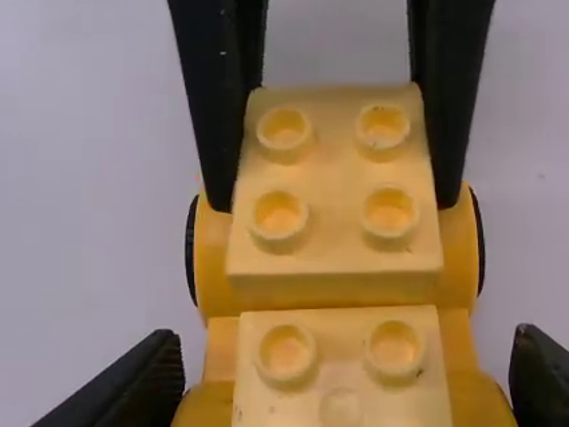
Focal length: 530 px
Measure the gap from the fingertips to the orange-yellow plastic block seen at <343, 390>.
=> 20 mm.
